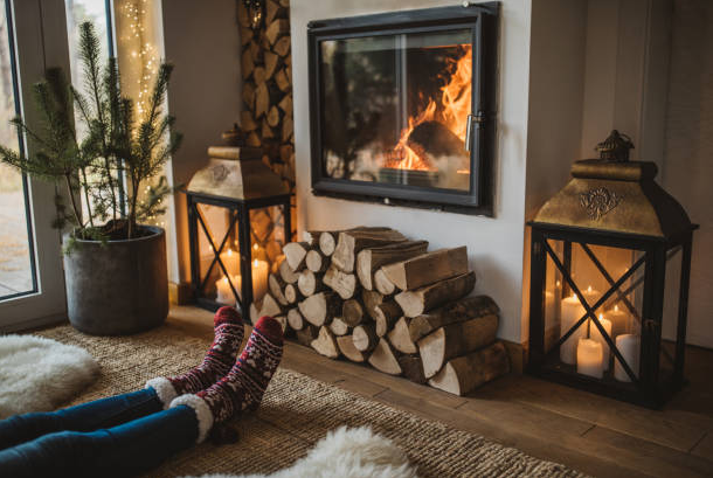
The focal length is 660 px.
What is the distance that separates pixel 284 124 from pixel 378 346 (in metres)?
1.38

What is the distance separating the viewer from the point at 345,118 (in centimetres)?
284

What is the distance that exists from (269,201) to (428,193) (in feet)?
2.59

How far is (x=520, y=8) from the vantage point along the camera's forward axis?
7.28 ft

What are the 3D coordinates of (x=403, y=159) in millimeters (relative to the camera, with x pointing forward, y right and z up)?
(2645, 191, 320)

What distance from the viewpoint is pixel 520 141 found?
2.30 metres

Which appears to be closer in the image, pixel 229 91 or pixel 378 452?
pixel 378 452

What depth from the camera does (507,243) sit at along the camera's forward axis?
239 centimetres

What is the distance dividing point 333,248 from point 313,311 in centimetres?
27

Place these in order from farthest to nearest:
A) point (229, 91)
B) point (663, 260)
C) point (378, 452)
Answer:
1. point (229, 91)
2. point (663, 260)
3. point (378, 452)

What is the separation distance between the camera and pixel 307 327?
2699 mm

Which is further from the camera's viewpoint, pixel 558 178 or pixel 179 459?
pixel 558 178

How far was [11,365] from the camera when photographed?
231 centimetres

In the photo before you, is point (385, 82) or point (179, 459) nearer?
point (179, 459)

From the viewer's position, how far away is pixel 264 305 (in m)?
2.84

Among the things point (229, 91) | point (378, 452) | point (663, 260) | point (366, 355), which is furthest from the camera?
point (229, 91)

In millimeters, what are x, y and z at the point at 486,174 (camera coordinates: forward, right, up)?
(2377, 472, 233)

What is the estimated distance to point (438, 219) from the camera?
2568 millimetres

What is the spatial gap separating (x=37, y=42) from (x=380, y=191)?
1632 millimetres

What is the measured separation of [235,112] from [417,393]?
1871 millimetres

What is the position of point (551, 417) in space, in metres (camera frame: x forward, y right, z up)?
(2.09, 0.62, -0.57)

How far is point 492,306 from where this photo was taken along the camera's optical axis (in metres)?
2.42

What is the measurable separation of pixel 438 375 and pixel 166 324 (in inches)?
53.5
